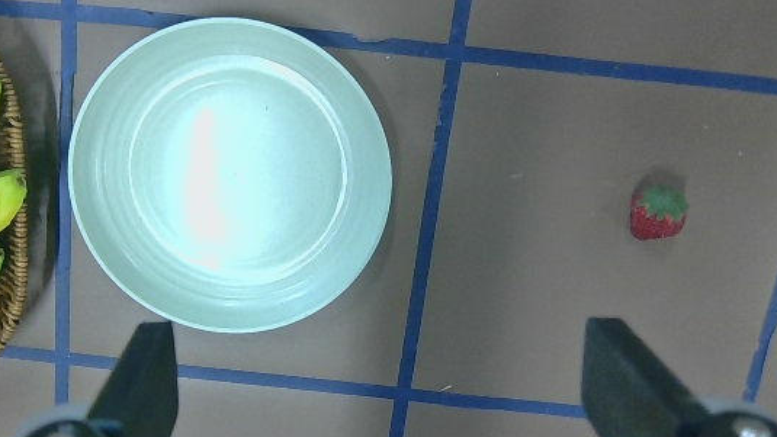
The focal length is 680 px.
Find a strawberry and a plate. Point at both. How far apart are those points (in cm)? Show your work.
Strawberry: pixel (658, 208), depth ≈ 41.1 cm
Plate: pixel (233, 169), depth ≈ 43.1 cm
Gap across the image ≈ 26.1 cm
Depth gap = 43.1 - 41.1 = 2.0 cm
Distance = sqrt(gap across the image^2 + depth gap^2) = sqrt(26.1^2 + 2.0^2) = 26.2 cm
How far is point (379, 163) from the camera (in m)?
0.41
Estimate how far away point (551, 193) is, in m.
0.44
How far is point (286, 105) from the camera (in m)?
0.42
